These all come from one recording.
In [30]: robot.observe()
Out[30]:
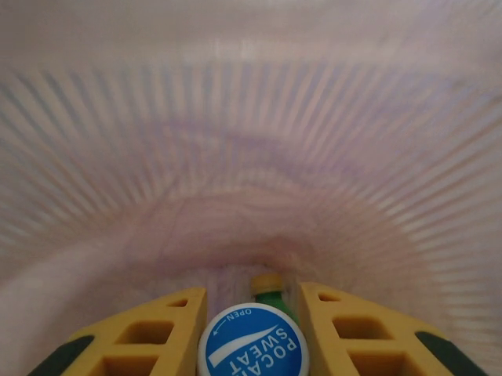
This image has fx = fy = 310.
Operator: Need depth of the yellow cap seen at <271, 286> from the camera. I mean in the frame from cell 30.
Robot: 29.4 cm.
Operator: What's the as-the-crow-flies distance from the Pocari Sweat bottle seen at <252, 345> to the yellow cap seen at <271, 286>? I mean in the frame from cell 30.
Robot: 23.4 cm.
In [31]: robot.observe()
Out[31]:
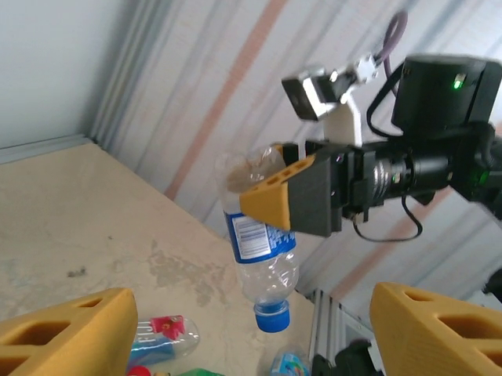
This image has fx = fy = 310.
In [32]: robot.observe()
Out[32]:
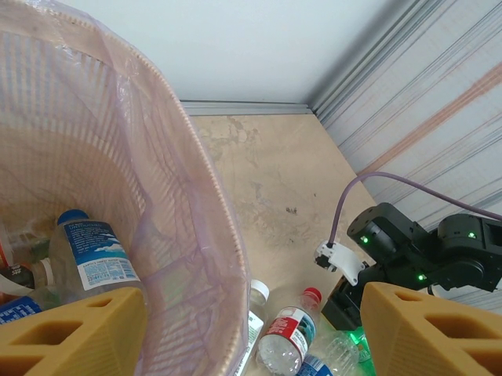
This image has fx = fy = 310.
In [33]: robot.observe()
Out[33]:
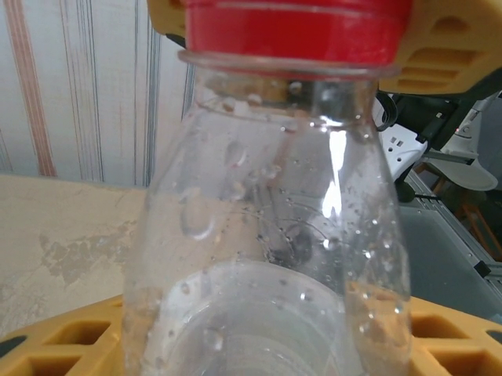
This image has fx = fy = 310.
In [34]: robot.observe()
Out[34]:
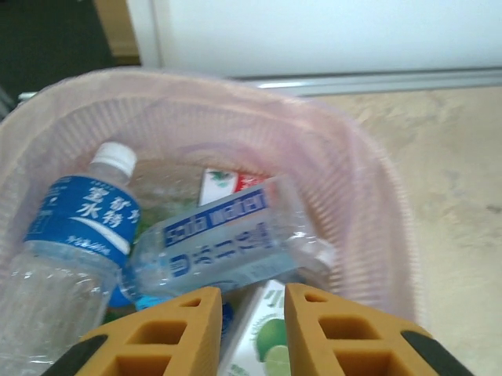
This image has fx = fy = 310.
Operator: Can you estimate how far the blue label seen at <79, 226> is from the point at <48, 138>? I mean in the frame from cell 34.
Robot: 5.8 cm.
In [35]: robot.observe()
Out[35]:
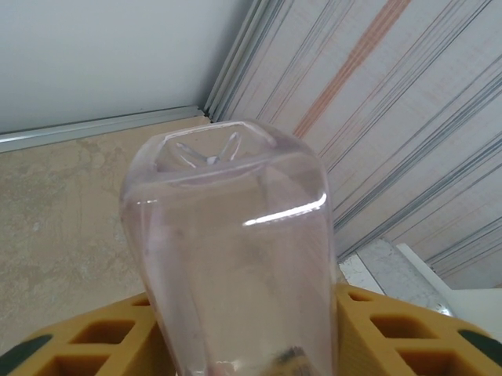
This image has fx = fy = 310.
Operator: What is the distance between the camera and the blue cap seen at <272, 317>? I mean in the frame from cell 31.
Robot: 26.2 cm.
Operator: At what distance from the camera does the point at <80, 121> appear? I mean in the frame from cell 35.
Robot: 69.0 cm.
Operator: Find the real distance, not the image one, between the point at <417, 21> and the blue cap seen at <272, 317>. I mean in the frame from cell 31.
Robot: 62.5 cm.
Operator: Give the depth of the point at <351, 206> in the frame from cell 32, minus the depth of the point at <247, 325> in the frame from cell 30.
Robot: 70.4 cm.
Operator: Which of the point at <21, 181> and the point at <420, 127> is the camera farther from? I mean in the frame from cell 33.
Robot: The point at <21, 181>.
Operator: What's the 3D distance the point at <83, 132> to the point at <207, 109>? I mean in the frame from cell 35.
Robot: 37.3 cm.
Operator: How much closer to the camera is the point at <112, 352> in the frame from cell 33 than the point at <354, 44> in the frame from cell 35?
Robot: 55.7 cm.
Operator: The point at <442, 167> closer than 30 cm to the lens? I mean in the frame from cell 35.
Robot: No.
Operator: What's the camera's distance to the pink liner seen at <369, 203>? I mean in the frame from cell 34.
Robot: 20.2 cm.
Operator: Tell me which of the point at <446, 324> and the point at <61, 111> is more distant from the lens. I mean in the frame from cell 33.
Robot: The point at <61, 111>.
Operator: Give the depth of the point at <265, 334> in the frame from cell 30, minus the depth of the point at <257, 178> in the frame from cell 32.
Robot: -58.6 cm.
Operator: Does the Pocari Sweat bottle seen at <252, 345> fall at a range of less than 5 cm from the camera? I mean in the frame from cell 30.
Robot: No.
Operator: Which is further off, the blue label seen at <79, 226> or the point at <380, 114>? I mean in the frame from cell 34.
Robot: The point at <380, 114>.
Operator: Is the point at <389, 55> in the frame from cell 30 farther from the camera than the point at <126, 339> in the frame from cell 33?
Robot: Yes.
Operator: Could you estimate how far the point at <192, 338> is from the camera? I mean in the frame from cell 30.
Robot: 6.5 cm.
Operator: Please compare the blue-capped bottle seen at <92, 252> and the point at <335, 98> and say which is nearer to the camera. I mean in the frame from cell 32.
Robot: The blue-capped bottle seen at <92, 252>.
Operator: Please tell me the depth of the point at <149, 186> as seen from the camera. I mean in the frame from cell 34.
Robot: 27.2 cm.
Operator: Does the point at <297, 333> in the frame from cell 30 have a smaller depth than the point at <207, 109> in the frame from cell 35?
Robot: Yes.
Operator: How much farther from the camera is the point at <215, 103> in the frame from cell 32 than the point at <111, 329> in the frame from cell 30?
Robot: 66.4 cm.
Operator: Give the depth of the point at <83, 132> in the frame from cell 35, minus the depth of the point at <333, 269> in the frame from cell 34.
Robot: 36.9 cm.
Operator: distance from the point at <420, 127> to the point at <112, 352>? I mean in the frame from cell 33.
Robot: 45.1 cm.
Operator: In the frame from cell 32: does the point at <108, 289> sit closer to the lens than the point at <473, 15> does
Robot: Yes.
